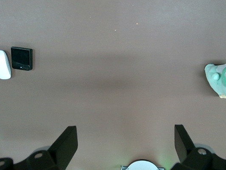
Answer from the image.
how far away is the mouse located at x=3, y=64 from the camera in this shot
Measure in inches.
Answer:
24.2 inches
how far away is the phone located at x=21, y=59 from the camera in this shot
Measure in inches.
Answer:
24.1 inches
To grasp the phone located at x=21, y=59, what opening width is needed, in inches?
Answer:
3.1 inches
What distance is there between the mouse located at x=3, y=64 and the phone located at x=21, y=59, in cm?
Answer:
7.3 centimeters
